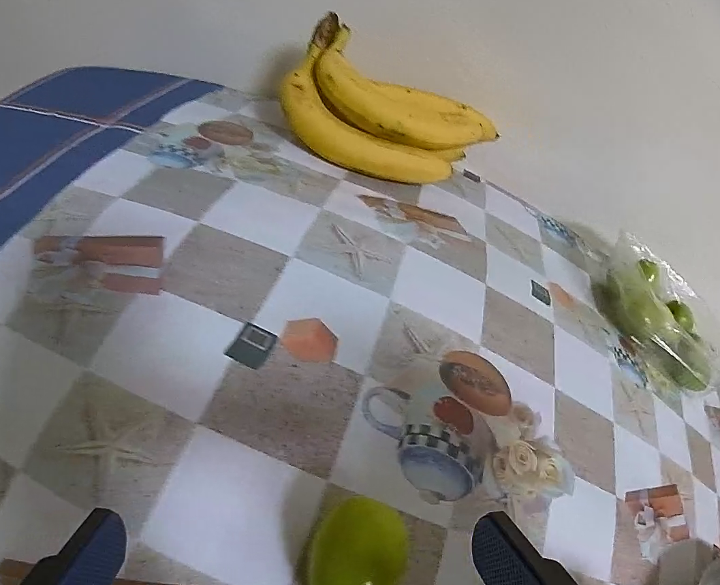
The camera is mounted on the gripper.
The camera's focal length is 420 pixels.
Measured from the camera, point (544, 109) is 16 inches away.
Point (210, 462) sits 7 inches from the camera.
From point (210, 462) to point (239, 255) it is 5 inches.
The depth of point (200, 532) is 6 inches.
